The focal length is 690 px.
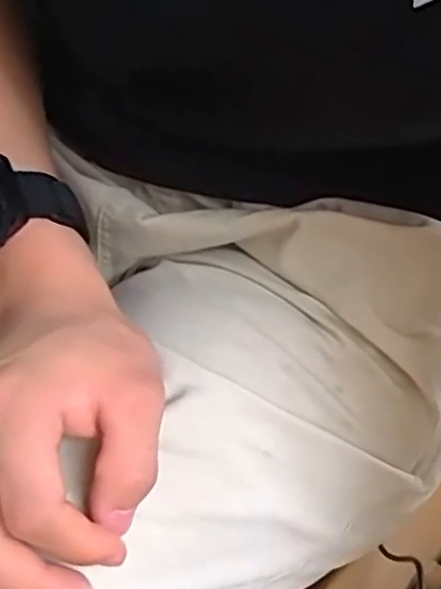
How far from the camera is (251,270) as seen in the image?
1.189 feet

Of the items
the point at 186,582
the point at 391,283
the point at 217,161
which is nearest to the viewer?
the point at 186,582

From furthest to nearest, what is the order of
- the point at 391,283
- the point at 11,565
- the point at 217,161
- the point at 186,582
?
the point at 217,161
the point at 391,283
the point at 186,582
the point at 11,565

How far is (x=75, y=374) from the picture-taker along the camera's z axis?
266mm

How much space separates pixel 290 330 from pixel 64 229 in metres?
0.113

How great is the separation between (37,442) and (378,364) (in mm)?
177

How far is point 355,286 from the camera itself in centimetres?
33.4

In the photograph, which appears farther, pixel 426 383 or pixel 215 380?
pixel 426 383

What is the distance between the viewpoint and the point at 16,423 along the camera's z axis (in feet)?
0.815

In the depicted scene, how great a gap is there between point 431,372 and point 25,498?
22.1 centimetres

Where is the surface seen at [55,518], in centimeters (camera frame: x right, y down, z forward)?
(-5.7, 7.9, 24.2)

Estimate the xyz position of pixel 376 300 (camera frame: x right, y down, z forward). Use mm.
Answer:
(76, 3, 335)

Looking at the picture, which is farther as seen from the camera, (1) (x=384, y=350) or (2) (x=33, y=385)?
(1) (x=384, y=350)

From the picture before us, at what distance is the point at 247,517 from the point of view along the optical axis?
315 millimetres

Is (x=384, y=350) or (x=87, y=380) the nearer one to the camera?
(x=87, y=380)

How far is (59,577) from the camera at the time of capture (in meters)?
0.257

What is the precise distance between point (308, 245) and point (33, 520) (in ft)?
0.586

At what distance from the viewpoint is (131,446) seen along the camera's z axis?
0.268 m

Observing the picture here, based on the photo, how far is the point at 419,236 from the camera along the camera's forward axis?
33.7cm

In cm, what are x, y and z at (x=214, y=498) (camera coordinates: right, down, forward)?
(-0.3, 9.2, 30.6)

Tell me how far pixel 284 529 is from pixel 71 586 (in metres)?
0.110

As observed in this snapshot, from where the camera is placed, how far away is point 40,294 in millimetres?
311

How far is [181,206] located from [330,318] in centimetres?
11.9
